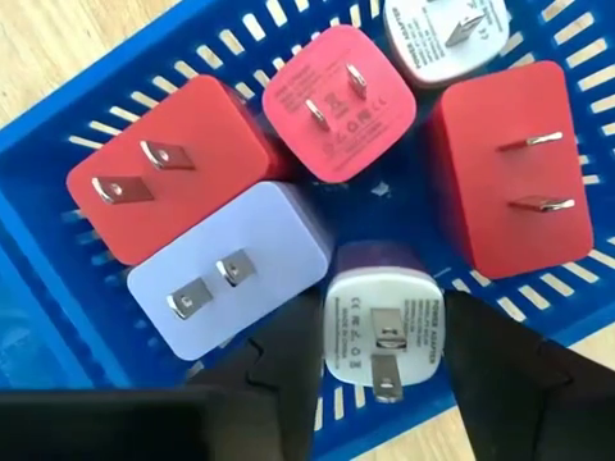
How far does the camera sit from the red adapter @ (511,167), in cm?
9.0 cm

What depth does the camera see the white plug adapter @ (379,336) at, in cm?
9.7 cm

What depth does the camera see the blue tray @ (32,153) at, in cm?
10.8 cm

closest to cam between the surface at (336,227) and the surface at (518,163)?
The surface at (518,163)

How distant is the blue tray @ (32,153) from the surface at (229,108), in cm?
5.3 cm

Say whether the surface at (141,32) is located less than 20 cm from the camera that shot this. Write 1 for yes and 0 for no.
1

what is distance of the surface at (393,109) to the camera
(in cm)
10.5 cm

